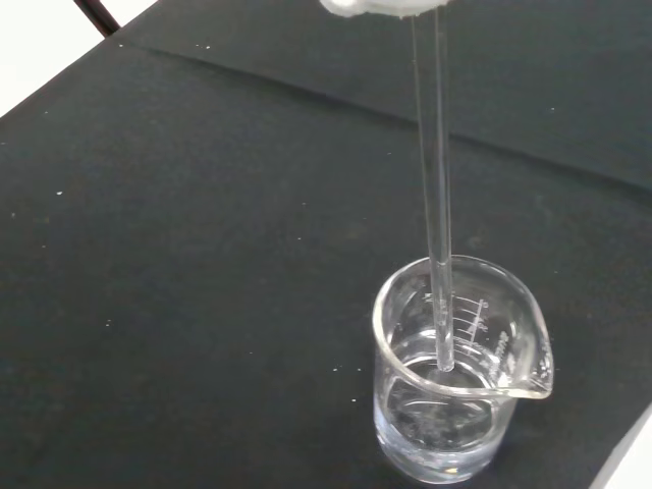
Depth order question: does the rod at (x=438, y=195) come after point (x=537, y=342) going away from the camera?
yes

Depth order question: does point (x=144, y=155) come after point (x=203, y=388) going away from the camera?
yes

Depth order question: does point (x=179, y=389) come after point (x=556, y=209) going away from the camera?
no

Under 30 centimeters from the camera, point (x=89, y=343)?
no

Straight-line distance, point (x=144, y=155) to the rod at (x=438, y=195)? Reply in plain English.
Around 22.5 centimeters.

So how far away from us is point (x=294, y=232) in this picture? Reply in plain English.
It's 42.0 centimeters away.

